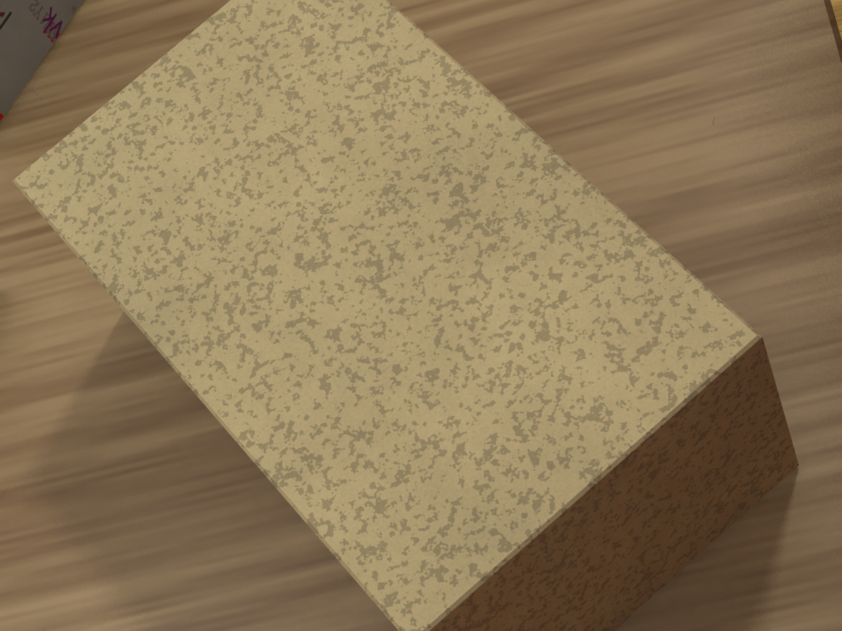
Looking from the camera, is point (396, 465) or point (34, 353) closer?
point (396, 465)

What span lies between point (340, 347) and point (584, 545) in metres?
0.076

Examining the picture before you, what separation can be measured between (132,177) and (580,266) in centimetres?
12.7

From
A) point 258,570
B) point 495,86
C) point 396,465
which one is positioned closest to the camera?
point 396,465

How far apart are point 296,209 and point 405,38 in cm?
5.5

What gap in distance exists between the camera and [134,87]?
1.811 feet

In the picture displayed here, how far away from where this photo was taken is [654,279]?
482mm

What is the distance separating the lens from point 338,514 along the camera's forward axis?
0.476m

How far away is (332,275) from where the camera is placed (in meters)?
0.507

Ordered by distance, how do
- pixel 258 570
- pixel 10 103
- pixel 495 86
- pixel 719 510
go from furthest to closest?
pixel 10 103 → pixel 495 86 → pixel 258 570 → pixel 719 510

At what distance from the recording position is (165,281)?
0.520 meters

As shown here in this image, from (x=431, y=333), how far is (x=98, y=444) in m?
0.146

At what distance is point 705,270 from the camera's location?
0.568m

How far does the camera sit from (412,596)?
18.17 inches

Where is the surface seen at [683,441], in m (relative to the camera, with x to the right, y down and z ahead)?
(0.061, 0.030, 0.478)

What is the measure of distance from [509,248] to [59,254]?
0.623 feet

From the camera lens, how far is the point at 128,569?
22.61 inches

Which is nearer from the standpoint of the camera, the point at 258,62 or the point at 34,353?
the point at 258,62

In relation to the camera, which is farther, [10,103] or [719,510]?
[10,103]

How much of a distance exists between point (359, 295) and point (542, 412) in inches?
2.31

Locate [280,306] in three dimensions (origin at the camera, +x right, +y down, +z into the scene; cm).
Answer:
(-3.5, -0.2, 50.7)

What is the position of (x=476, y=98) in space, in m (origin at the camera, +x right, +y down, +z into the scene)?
(0.014, -0.055, 0.520)

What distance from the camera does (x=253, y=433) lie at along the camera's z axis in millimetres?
492
